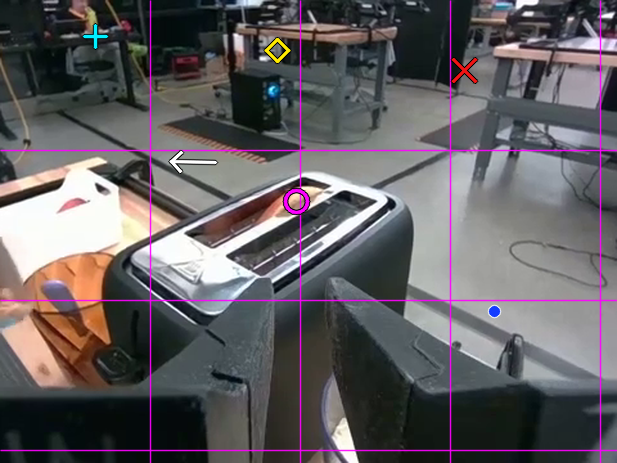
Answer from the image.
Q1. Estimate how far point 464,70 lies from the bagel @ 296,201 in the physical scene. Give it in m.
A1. 5.42 m

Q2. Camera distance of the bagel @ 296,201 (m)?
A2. 0.35 m

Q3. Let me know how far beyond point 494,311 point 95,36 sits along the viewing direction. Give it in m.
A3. 1.78 m

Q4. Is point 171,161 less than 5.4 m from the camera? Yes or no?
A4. Yes

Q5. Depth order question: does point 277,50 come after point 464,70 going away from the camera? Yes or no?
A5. No

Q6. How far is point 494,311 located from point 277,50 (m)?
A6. 2.84 m

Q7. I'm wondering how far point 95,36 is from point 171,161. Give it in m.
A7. 1.59 m

